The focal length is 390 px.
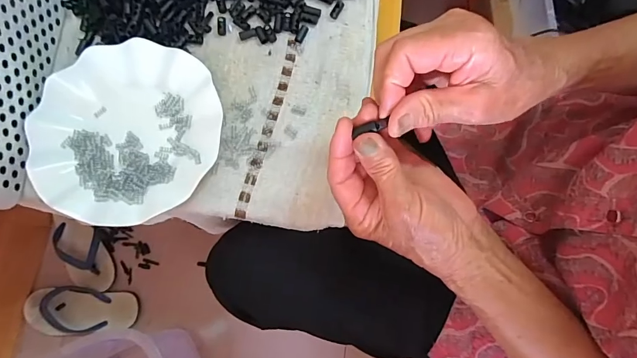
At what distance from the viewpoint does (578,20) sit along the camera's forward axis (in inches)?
26.06

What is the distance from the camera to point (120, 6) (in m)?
0.401

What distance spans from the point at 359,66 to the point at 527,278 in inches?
9.95

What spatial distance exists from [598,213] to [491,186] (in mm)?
137

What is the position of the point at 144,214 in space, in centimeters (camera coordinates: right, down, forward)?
(-16.0, 3.3, 35.7)

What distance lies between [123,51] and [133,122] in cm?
7.4

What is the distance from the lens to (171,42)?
41.0 centimetres

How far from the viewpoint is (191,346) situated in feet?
2.671

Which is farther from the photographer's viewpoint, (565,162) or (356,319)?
(356,319)

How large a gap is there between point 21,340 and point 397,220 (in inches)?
37.34

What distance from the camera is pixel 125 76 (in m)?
0.400

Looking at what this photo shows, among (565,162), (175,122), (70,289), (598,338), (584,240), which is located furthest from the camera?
(70,289)

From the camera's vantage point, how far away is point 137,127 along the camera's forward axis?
1.289 feet

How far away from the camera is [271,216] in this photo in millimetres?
374

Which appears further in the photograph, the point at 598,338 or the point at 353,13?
the point at 353,13

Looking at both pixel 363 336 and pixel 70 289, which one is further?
pixel 70 289

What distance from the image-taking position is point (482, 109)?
0.801ft

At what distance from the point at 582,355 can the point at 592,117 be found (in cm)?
27.0

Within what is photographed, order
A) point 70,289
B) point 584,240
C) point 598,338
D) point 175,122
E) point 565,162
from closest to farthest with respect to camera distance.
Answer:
point 598,338 < point 584,240 < point 565,162 < point 175,122 < point 70,289

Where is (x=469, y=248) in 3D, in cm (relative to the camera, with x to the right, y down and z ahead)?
(10.6, 4.9, 27.1)

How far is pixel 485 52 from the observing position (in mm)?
229

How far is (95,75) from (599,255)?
48.5 cm

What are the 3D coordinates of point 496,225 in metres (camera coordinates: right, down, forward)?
(0.173, 0.045, 0.376)
